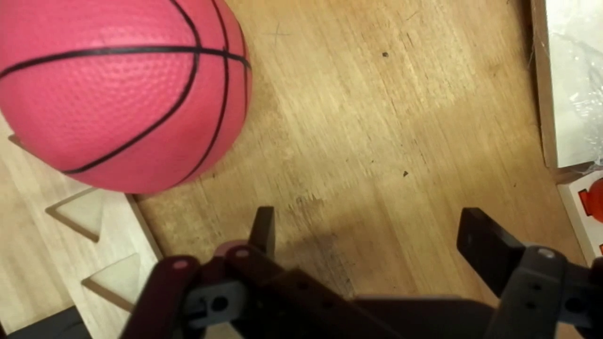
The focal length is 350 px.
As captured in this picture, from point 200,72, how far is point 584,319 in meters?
0.16

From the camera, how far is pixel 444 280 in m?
0.27

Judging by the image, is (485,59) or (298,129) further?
(485,59)

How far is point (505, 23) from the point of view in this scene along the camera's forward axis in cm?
27.8

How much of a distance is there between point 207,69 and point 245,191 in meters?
0.12

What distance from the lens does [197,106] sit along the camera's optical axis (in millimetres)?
146

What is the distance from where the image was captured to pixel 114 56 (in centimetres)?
12.5

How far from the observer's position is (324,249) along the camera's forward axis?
0.828 feet

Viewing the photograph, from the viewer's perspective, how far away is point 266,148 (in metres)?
0.25

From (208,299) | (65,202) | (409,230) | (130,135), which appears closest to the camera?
(208,299)

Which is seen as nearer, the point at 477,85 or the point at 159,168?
the point at 159,168

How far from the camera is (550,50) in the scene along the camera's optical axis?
25.8 centimetres

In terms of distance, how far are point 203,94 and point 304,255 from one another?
14.6 cm

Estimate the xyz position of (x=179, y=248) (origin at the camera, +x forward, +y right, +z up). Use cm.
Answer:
(23.6, -8.4, -5.2)

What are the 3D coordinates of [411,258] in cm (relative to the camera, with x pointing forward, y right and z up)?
(26.3, 8.2, -6.6)

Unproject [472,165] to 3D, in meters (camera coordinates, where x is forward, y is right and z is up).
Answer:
(0.272, 0.133, 0.005)

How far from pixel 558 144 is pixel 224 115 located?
0.26 m

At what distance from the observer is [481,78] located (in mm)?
274

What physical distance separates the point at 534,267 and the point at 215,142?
0.14 m

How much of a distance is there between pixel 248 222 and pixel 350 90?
0.12 m

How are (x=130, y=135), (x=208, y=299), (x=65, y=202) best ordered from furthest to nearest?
(x=65, y=202)
(x=130, y=135)
(x=208, y=299)

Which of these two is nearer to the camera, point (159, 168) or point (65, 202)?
point (159, 168)

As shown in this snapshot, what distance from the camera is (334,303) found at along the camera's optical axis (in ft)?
0.28
